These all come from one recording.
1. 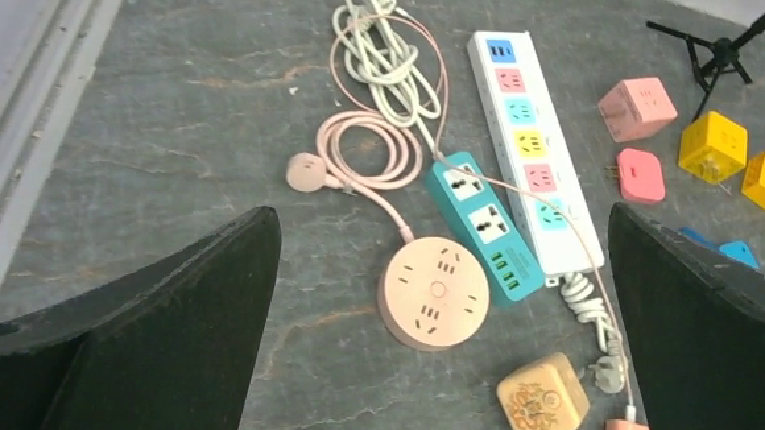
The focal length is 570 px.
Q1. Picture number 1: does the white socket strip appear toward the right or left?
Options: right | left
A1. right

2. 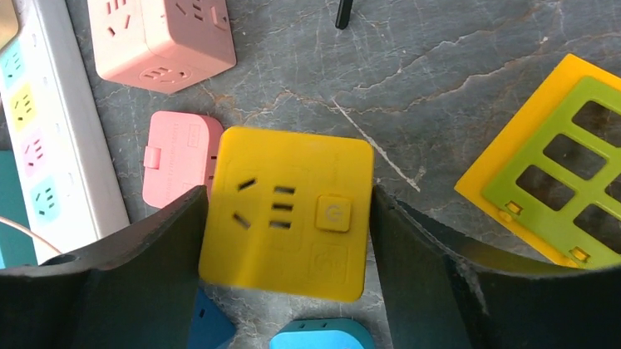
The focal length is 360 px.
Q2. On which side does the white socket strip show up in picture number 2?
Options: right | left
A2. left

